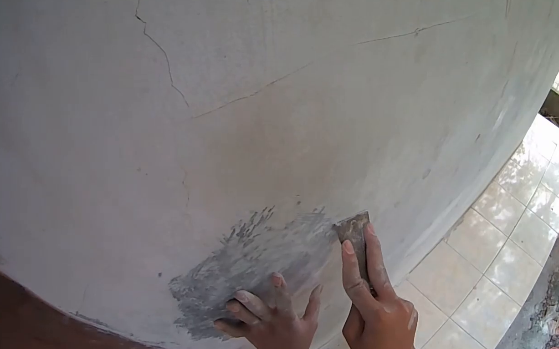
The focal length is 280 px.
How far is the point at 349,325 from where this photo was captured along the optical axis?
0.28m

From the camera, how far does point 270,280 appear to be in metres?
0.29

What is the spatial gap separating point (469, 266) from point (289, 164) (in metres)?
1.90

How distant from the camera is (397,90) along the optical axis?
7.81 inches

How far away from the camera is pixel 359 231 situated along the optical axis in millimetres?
306

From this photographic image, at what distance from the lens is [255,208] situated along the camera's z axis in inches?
7.62

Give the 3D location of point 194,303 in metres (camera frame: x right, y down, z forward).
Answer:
(-0.084, 0.117, 0.230)

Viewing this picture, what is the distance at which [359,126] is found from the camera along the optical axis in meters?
0.20

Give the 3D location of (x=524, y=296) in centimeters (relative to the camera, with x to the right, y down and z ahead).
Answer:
(153.8, 89.9, 120.0)

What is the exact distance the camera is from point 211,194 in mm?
155

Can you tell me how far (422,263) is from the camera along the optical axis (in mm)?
1605

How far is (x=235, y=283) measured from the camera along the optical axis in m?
0.25

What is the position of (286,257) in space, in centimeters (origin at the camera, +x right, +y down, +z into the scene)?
(0.4, 8.5, 28.0)
